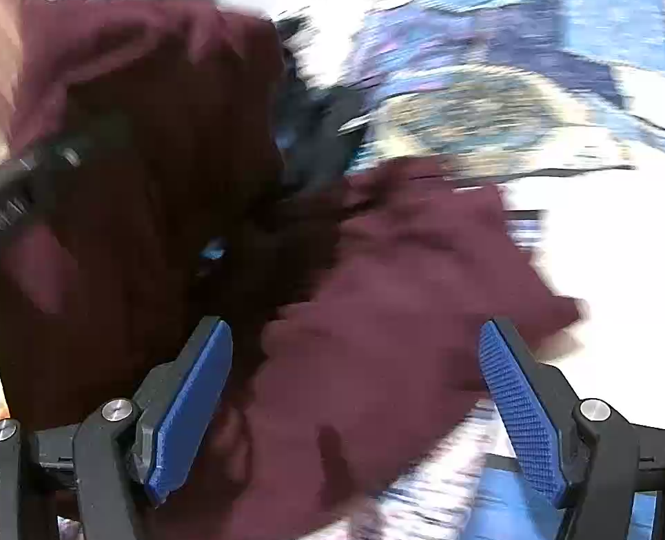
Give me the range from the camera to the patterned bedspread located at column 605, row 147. Approx. 26.7 centimeters.
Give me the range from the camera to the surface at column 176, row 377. Approx. 8.7 centimeters.
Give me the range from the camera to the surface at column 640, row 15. Approx. 44.2 centimeters.
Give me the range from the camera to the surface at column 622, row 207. Approx. 23.8 centimeters.
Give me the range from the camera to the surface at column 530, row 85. Approx. 35.7 centimeters.
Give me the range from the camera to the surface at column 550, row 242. Approx. 26.1 centimeters.
